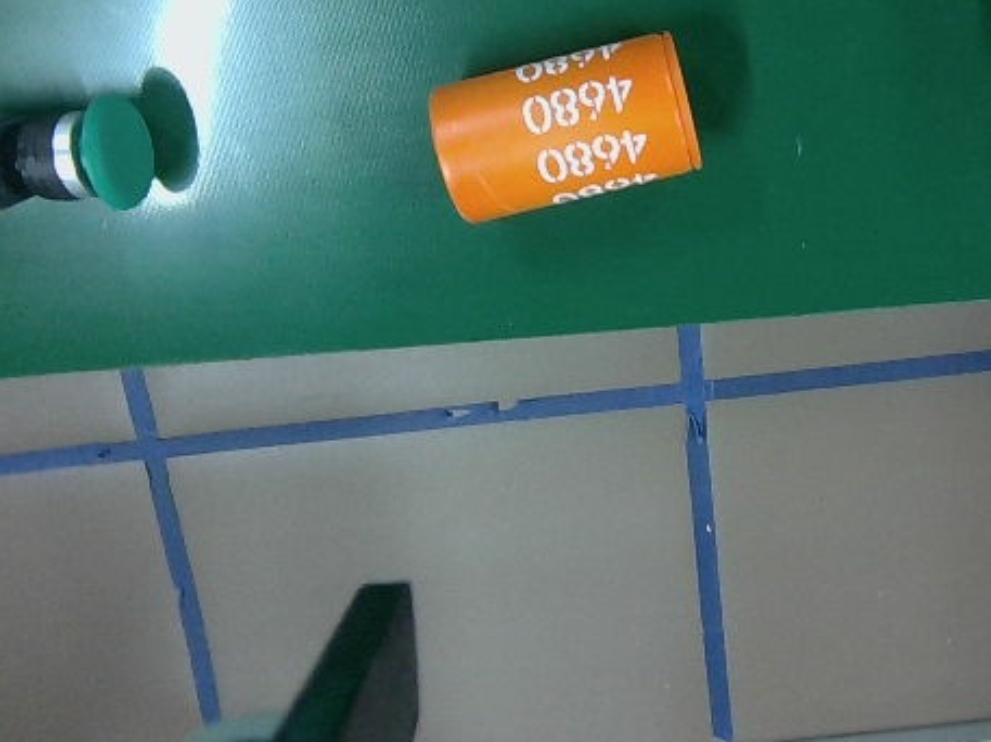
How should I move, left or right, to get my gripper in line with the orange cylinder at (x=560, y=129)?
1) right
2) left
2
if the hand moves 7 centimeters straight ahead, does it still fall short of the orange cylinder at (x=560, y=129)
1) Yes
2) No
1
